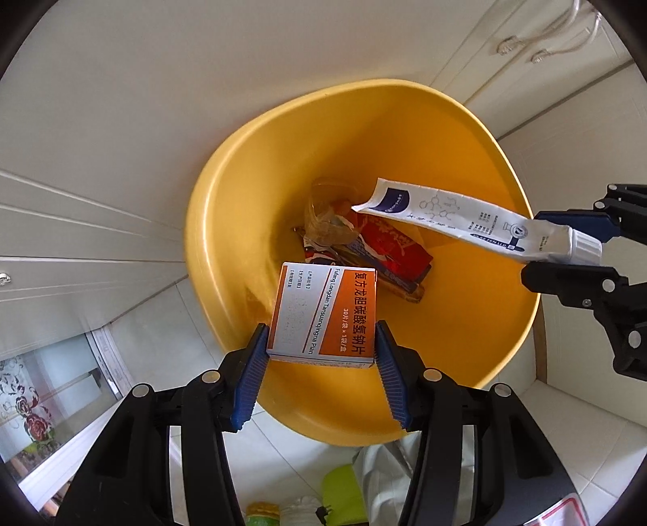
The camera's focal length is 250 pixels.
<question>The white toothpaste tube would end up on which side, right or left, if the picture were turned through 180°?</question>
<answer>left</answer>
<question>Panning which way, left or right, would carry the white toothpaste tube out of view before it ever reaches the centre?</question>
<answer>left</answer>
<question>Moving the red packet at (392, 247) and the white toothpaste tube only sideways so that one eclipses the other as seen from the camera, which does the eclipsing, the white toothpaste tube or the red packet at (392, 247)?</question>
<answer>the white toothpaste tube</answer>
